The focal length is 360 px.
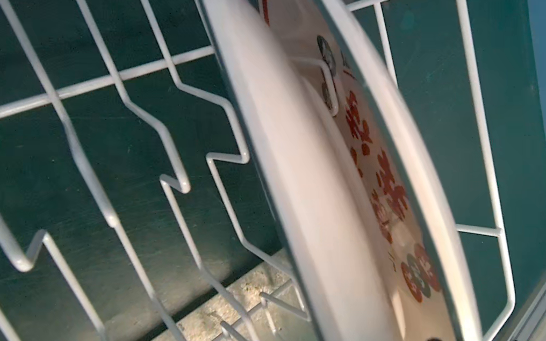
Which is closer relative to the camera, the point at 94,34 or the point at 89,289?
the point at 94,34

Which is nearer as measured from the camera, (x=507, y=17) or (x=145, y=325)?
(x=145, y=325)

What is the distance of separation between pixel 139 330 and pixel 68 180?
0.292 feet

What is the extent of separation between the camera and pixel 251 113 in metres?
0.085

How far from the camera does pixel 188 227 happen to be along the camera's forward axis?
0.758ft

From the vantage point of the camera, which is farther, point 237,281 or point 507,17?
point 507,17

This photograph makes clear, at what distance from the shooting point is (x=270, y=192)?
3.32 inches

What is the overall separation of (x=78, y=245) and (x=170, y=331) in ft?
0.235

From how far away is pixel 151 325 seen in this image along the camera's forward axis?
23.2cm

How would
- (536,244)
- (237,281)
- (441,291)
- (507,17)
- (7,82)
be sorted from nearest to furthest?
(441,291) → (7,82) → (237,281) → (507,17) → (536,244)

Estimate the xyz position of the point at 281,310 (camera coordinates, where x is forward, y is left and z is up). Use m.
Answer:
(0.274, -0.009, -0.094)

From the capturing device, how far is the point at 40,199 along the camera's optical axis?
0.195 metres

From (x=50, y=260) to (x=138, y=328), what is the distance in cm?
5.9

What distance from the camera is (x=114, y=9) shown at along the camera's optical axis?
0.617 feet

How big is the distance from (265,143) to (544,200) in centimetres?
56.1

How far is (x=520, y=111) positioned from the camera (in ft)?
1.340

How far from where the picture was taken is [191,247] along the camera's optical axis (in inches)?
9.19

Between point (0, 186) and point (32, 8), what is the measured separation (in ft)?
0.244

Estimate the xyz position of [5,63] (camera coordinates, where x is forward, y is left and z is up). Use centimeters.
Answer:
(17.7, 11.1, 4.4)

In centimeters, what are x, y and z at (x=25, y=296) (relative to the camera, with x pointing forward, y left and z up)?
(20.1, 11.2, -5.4)

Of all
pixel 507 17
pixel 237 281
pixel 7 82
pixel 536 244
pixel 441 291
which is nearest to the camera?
pixel 441 291

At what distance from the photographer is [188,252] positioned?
0.770 feet

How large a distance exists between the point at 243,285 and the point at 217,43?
0.193 meters
